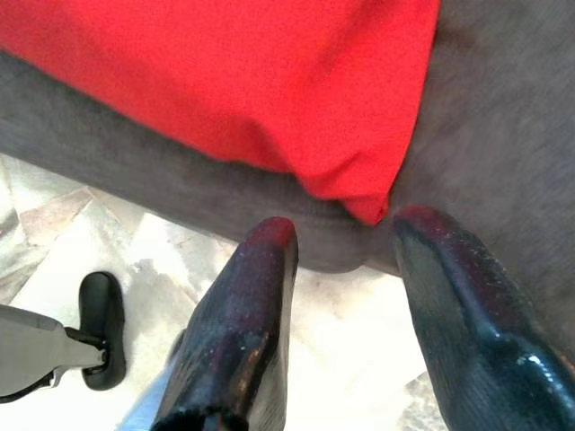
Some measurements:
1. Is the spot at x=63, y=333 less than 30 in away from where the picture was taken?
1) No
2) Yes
2) Yes
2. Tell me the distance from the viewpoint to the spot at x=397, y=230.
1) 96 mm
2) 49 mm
1) 96 mm
